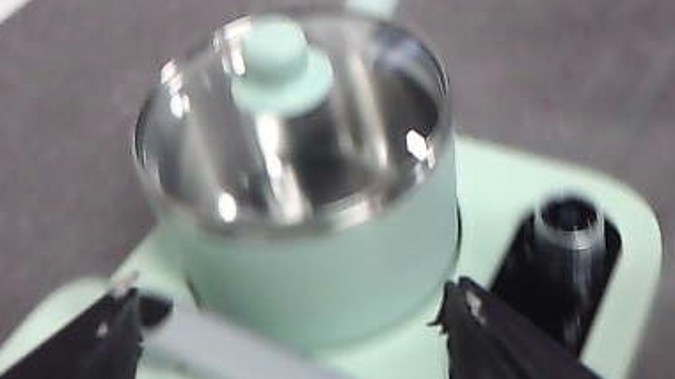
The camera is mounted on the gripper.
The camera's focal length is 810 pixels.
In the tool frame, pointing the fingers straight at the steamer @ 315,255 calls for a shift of 1 cm right and 11 cm down.
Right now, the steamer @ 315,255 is 22 cm from the gripper tips.
